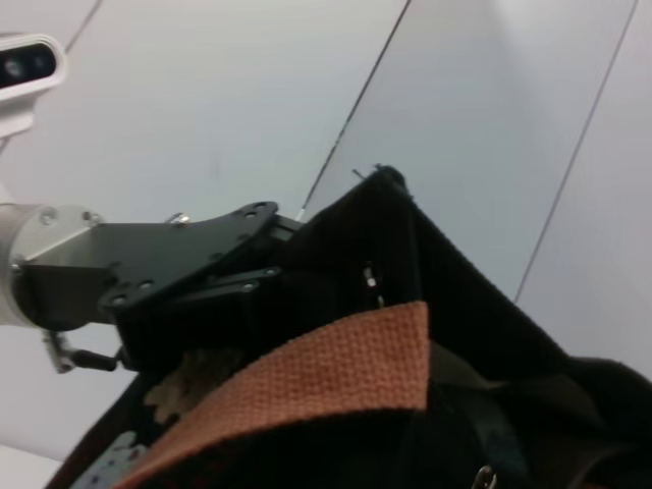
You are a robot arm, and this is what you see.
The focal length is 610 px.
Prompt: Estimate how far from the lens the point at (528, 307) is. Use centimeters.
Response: 66.5 cm

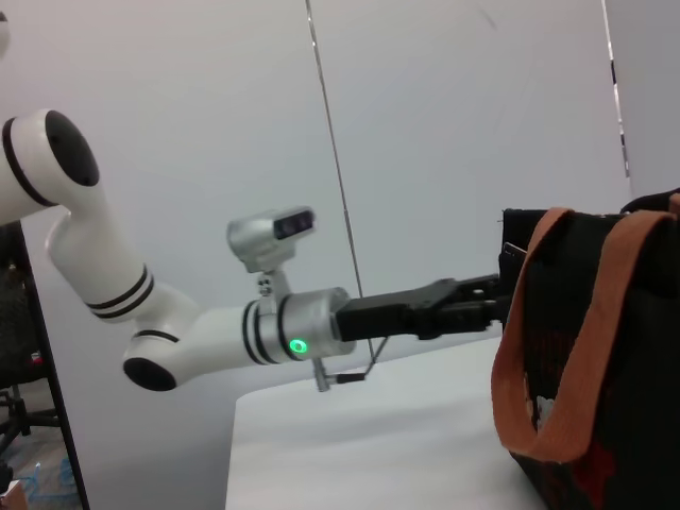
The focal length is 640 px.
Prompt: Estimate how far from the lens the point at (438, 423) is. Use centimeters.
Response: 69.4 cm

